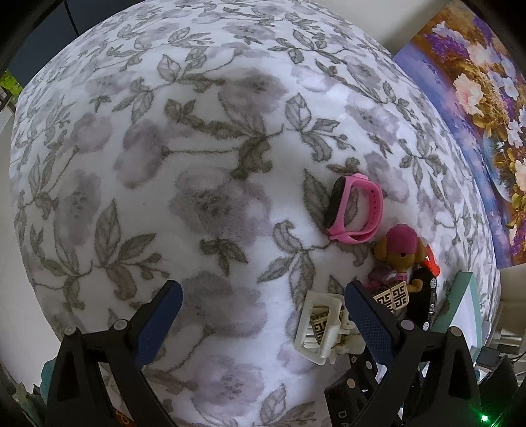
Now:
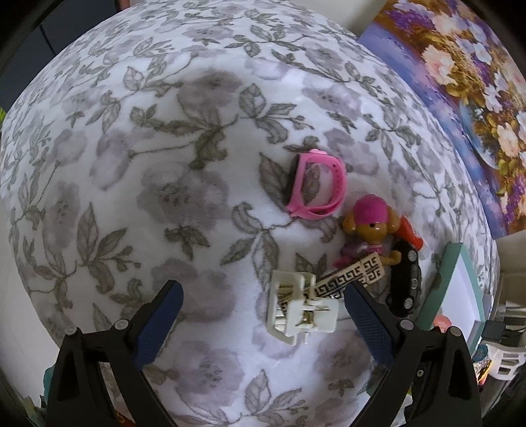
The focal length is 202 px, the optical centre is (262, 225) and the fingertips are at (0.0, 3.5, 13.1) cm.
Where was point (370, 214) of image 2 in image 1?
[402, 244]
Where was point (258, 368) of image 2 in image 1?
[279, 382]
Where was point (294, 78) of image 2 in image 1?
[339, 93]
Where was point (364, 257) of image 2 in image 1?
[394, 285]
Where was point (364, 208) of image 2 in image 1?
[397, 237]
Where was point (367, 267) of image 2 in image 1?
[395, 294]
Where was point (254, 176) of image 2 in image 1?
[298, 193]
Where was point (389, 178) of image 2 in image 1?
[417, 206]
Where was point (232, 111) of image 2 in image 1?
[278, 120]
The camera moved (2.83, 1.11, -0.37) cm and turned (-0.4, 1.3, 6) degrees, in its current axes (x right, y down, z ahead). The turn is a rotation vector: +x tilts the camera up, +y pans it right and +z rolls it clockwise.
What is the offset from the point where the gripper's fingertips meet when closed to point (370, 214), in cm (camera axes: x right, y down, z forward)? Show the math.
In image 1: (402, 244)
Lens distortion: too large to triangulate
Depth by eye ≈ 14.2 cm
Right of the camera ≈ 8.5 cm
Down from the camera ≈ -0.9 cm
Offset = (right, down, depth) − fingertips = (8.5, -0.9, 14.2) − (0.0, 3.5, 13.1) = (8.5, -4.4, 1.1) cm
If I closed now, would that point be between the fingertips? no
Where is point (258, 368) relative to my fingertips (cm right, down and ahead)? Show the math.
In image 1: (279, 382)
Lens distortion: too large to triangulate
Depth by eye ≈ 13.9 cm
Right of the camera ≈ -0.3 cm
Down from the camera ≈ 12.0 cm
Offset = (right, down, depth) − fingertips = (-0.3, 12.0, 13.9) − (0.0, 3.5, 13.1) = (-0.3, 8.5, 0.8) cm
If I closed now, would that point be between the fingertips? no
